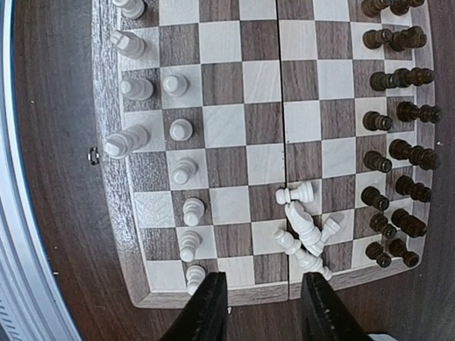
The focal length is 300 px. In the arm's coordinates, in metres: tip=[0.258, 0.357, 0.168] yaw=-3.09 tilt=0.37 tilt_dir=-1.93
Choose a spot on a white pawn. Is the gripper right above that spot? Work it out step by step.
White pawn: at (131, 5)
Going straight down, the gripper lands at: (237, 189)
Error right in the image ≈ -0.071 m
Error up in the image ≈ 0.132 m
Image right, in the arm's axes = (cos(yaw), sin(yaw)) = (cos(-3.09), sin(-3.09)) = (-0.999, -0.052)
Image up, in the arm's axes = (-sin(yaw), cos(yaw)) = (0.052, -0.999)
Move = error right × image right + error up × image up = -0.071 × (-0.999, -0.052) + 0.132 × (0.052, -0.999) = (0.078, -0.128) m
Target = tip + move = (0.258, 0.357) + (0.078, -0.128) = (0.336, 0.229) m
Length of the move = √(0.078² + (-0.128)²) = 0.150 m
Lined up (within 0.02 m)? 0.150 ≥ 0.02, so no
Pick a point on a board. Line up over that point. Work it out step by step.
Board: at (261, 34)
Going straight down, the gripper lands at: (237, 189)
Error right in the image ≈ 0.021 m
Error up in the image ≈ 0.114 m
Image right, in the arm's axes = (cos(yaw), sin(yaw)) = (cos(-3.09), sin(-3.09)) = (-0.999, -0.052)
Image up, in the arm's axes = (-sin(yaw), cos(yaw)) = (0.052, -0.999)
Move = error right × image right + error up × image up = 0.021 × (-0.999, -0.052) + 0.114 × (0.052, -0.999) = (-0.015, -0.115) m
Target = tip + move = (0.258, 0.357) + (-0.015, -0.115) = (0.243, 0.242) m
Length of the move = √((-0.015)² + (-0.115)²) = 0.116 m
Lined up to begin with (within 0.02 m)? 0.116 ≥ 0.02, so no
